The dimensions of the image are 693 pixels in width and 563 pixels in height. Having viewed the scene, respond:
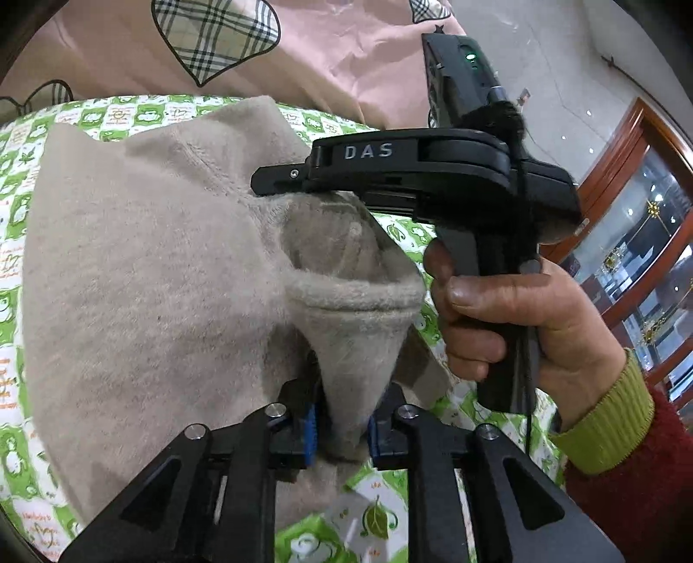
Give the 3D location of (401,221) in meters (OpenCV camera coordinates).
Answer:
(0.065, -0.073, 0.277)

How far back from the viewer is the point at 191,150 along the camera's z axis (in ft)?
0.43

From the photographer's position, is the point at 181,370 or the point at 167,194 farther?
the point at 167,194

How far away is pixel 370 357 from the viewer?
3.20 inches

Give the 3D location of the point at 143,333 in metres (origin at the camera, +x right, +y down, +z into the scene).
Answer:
(-0.083, 0.018, 0.089)

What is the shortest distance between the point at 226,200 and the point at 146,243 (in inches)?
2.05

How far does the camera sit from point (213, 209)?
5.17 inches

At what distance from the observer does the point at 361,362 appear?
0.08 metres

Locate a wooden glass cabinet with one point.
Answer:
(641, 217)

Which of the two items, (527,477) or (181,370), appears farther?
(181,370)

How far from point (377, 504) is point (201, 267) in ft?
0.49

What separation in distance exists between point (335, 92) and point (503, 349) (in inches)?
17.27

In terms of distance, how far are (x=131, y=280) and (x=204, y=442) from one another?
83 millimetres

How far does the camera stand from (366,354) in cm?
8.1

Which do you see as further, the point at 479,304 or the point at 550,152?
the point at 550,152

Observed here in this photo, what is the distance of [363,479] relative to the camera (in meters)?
0.11

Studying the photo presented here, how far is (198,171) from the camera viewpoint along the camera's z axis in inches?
5.31

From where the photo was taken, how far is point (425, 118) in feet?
1.63

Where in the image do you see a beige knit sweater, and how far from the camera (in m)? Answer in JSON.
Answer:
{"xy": [152, 282], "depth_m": 0.101}
